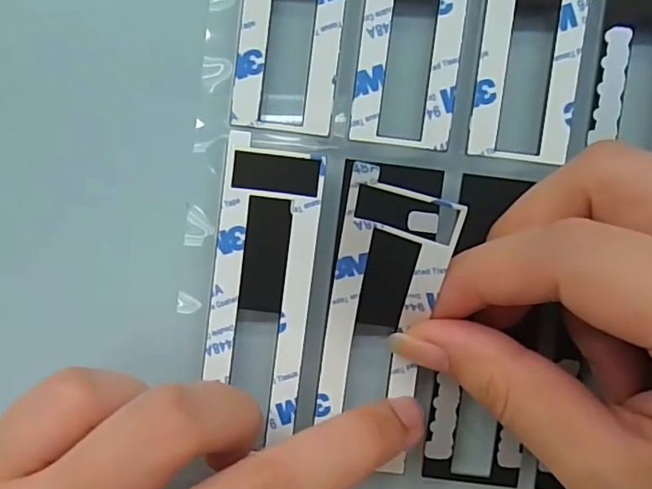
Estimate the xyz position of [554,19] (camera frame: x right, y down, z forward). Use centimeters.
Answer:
(6.2, -6.1, 15.0)

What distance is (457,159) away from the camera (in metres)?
0.152

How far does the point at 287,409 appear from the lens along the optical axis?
0.155m

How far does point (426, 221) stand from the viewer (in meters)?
0.153

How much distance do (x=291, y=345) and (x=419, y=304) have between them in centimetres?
3.9

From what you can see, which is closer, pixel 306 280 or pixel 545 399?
pixel 545 399

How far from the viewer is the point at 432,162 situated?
0.499 ft

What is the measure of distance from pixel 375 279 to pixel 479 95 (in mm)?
58

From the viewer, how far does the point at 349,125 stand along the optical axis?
151 millimetres

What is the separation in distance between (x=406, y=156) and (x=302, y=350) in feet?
0.202

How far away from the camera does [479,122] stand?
152mm

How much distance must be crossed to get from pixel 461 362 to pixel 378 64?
0.269 feet

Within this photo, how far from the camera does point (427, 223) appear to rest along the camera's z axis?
153 mm

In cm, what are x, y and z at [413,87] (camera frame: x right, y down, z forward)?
(2.4, -4.3, 15.1)

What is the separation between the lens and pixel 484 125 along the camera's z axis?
5.97 inches

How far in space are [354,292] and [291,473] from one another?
5.0 cm

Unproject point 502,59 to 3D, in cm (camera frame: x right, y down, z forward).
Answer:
(4.8, -5.1, 15.1)

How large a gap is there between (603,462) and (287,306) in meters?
0.084

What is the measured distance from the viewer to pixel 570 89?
0.495 feet

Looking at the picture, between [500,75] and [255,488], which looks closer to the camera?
[255,488]

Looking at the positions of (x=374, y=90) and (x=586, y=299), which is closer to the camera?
(x=586, y=299)
